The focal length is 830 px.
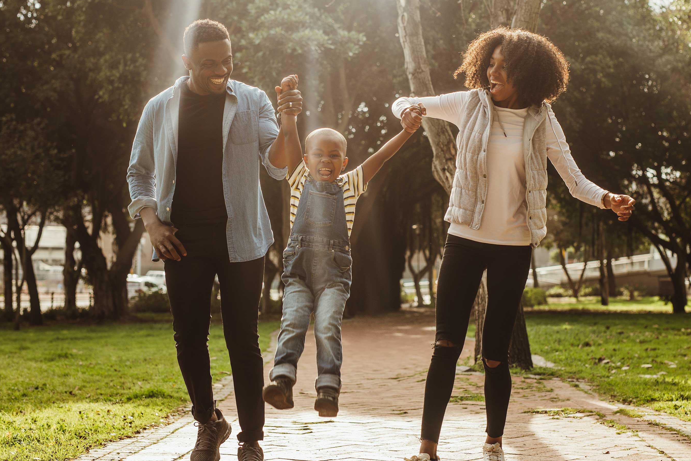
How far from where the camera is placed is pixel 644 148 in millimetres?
22284

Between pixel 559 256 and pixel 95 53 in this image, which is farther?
pixel 559 256

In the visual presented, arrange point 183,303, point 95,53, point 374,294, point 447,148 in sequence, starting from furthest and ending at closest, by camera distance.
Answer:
point 374,294 > point 95,53 > point 447,148 > point 183,303

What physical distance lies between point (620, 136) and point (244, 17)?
1131cm

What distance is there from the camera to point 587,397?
24.9 ft

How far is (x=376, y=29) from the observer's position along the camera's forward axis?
19274mm

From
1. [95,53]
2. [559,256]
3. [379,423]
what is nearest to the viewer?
[379,423]

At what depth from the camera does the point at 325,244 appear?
418 cm

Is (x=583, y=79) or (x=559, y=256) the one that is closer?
(x=583, y=79)

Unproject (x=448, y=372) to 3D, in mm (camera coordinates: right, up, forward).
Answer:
(503, -693, 4088)

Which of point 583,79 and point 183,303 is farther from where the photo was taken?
point 583,79

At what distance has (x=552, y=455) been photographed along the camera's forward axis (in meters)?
4.85

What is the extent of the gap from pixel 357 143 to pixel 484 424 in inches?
683

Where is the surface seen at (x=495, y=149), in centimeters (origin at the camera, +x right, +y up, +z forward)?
(75, 40, 413)

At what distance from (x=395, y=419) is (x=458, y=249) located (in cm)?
273

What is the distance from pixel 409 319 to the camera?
23.9 meters

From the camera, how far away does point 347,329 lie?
1978 cm

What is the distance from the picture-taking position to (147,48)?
1877cm

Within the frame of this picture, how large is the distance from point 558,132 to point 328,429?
2.87 meters

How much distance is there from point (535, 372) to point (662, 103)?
14565 mm

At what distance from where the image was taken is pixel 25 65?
22.5 m

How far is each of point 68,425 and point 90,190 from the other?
64.1 ft

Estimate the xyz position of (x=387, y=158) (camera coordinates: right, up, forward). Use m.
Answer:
(0.21, 0.36, 4.14)
